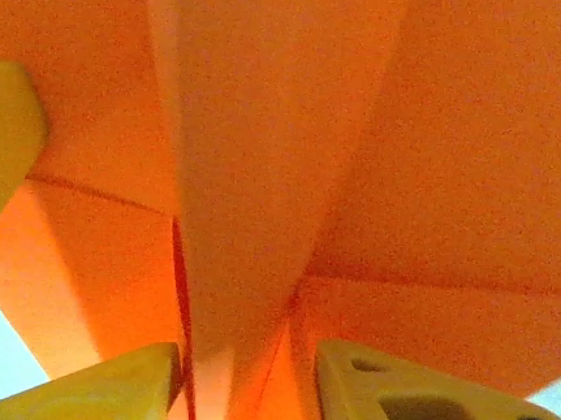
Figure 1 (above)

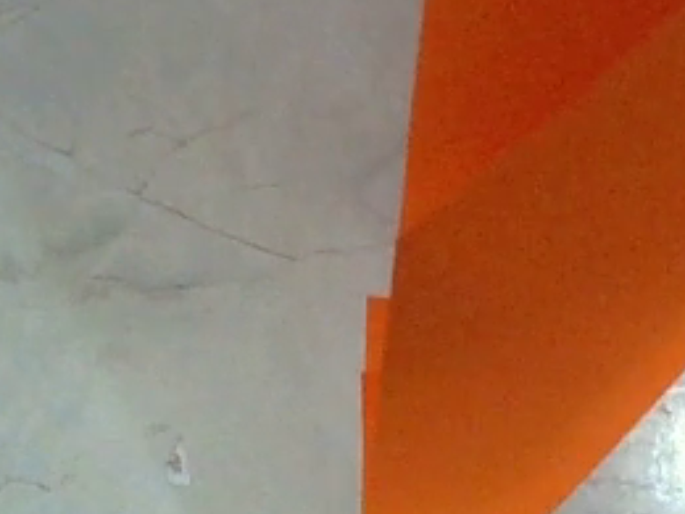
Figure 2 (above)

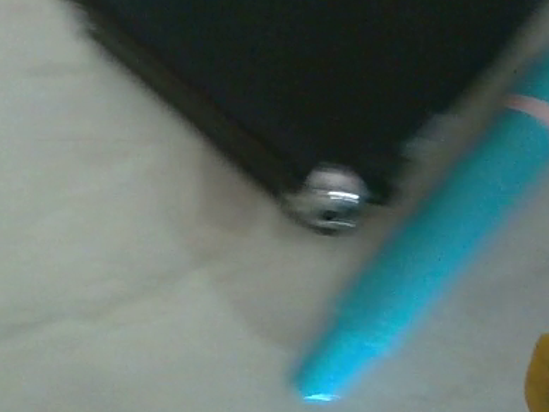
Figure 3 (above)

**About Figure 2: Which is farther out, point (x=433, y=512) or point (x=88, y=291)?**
Point (x=88, y=291).

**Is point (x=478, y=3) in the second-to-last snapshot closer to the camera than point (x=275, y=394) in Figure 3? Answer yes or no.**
Yes.

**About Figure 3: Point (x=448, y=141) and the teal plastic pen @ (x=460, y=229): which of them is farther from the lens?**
Point (x=448, y=141).

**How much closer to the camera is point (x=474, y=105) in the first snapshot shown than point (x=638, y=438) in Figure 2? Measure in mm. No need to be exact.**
55 mm.

